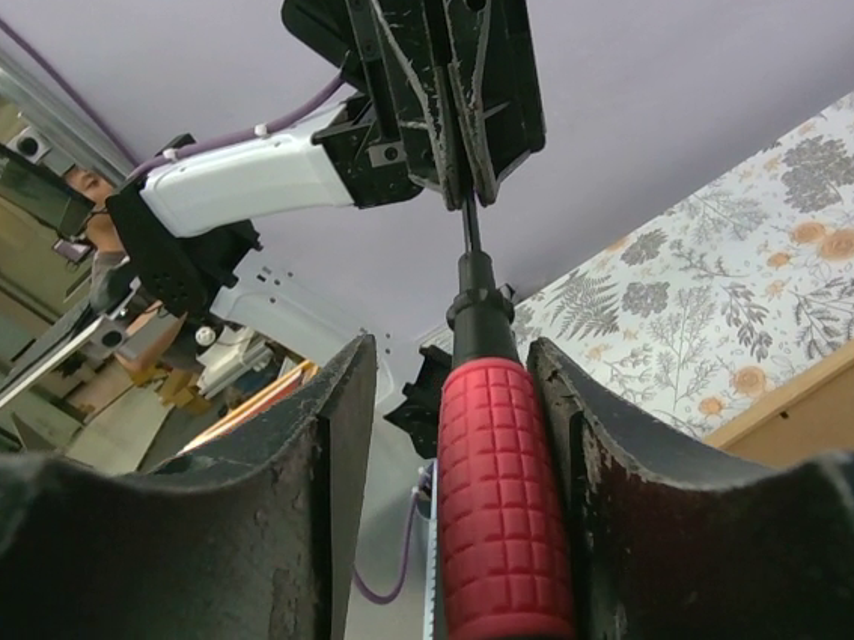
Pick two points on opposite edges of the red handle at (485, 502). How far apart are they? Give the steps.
Actual size ~ 2.1 cm
Endpoints: (438, 507), (557, 496)
Apparent size = sqrt((557 - 438)**2 + (507 - 496)**2) = 120 px
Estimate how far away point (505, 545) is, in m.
0.09
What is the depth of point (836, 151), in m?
0.62
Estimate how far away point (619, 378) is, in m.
0.61
